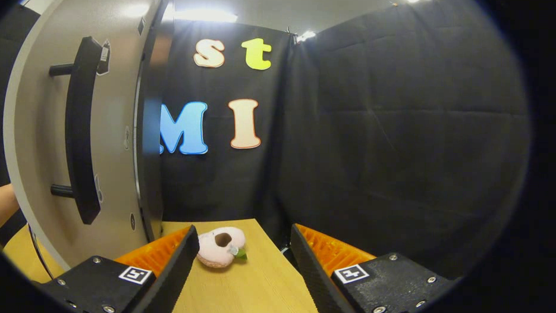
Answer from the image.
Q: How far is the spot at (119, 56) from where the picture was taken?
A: Estimated at 6.7 inches.
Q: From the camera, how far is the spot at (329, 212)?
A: Maybe 30.4 inches.
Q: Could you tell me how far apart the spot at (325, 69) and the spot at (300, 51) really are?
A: 10.3 inches or so.
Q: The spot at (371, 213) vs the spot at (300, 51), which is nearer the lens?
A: The spot at (371, 213) is closer.
